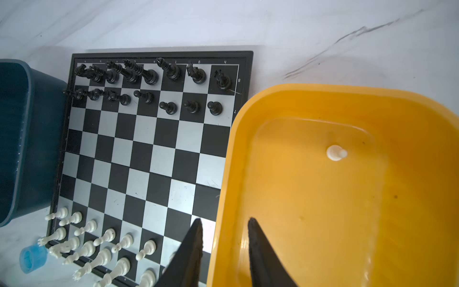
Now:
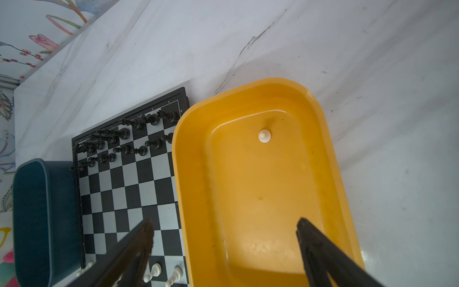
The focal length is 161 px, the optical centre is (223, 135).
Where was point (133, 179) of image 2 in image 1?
[147, 136]
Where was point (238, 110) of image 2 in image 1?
[319, 111]
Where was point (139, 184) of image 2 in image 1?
[154, 145]
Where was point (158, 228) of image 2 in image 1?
[165, 204]
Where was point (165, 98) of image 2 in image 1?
[222, 56]
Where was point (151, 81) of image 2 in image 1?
[202, 25]
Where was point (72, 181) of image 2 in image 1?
[61, 107]
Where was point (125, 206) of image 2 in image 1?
[128, 164]
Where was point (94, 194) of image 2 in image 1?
[88, 133]
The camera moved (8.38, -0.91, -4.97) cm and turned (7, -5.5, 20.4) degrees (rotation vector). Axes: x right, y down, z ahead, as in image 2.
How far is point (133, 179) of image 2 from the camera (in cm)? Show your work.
Match in image 1: (147, 136)
Lens distortion: small
With the camera's turn undone = (147, 136) rotated by (-7, 5.5, -20.4) degrees = (172, 178)
Shift in x = 172 - 133 = 39 px
Pixels from centre = 172 - 223 = -51 px
Depth = (focal length * move right - pixels from centre * move ahead) / shift = (161 * 8.38 - (-51) * (-4.97)) / 39 = (1349.18 - 253.47) / 39 = 1095.71 / 39 = 28.1 cm
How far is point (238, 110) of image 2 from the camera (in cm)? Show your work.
Match in image 1: (319, 111)
Lens distortion: small
With the camera's turn undone = (319, 111) rotated by (-7, 5.5, -20.4) degrees = (326, 94)
Shift in x = 326 - 238 = 88 px
Pixels from centre = 326 - 223 = 103 px
Depth = (focal length * move right - pixels from centre * move ahead) / shift = (161 * 8.38 - 103 * (-4.97)) / 88 = (1349.18 - (-511.91)) / 88 = 1861.09 / 88 = 21.1 cm
